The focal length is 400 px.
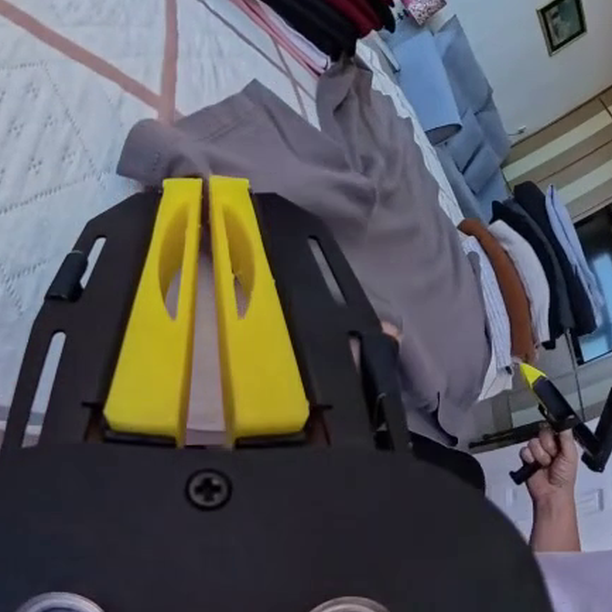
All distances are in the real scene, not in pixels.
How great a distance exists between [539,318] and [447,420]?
0.421 m

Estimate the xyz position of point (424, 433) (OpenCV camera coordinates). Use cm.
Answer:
(20.0, 21.4, 66.2)

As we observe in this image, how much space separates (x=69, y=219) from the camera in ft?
0.524

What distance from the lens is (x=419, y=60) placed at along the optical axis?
237.7 centimetres

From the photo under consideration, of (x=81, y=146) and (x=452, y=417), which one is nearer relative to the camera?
(x=81, y=146)

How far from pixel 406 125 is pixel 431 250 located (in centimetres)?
53.0

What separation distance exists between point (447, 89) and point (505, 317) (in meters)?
1.893

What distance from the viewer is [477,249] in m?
1.035

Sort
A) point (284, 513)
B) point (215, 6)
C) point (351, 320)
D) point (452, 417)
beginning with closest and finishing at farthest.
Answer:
1. point (284, 513)
2. point (351, 320)
3. point (215, 6)
4. point (452, 417)

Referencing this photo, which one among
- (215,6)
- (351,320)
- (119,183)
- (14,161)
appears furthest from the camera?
(215,6)

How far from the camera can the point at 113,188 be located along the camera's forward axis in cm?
18.0

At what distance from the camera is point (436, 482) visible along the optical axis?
64mm

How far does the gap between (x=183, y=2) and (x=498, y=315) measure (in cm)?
96.7

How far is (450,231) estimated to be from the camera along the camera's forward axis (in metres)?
0.884

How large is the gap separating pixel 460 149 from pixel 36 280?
3.625m

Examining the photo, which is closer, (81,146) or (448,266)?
(81,146)

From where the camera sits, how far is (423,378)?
0.534 meters

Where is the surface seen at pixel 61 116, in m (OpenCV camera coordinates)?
(-0.121, -0.091, 0.156)

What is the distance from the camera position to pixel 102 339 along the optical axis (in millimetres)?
72

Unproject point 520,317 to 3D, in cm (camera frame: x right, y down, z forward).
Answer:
(53.0, 5.5, 95.2)

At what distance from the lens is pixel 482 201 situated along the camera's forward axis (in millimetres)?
3719

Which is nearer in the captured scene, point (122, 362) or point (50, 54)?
point (122, 362)

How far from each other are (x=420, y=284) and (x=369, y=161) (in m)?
0.192
